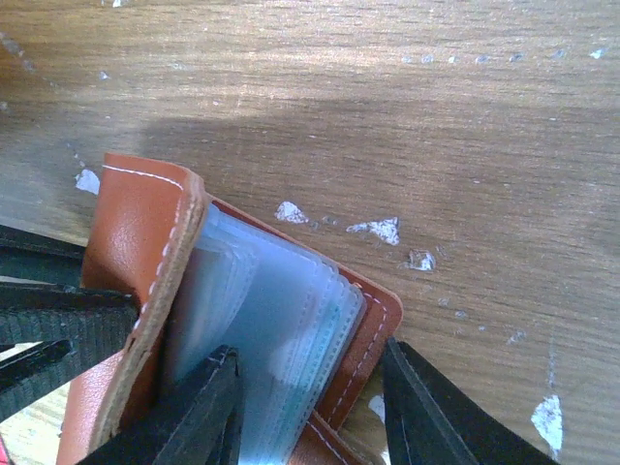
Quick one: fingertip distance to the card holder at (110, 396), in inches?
My estimate: 1.8in.

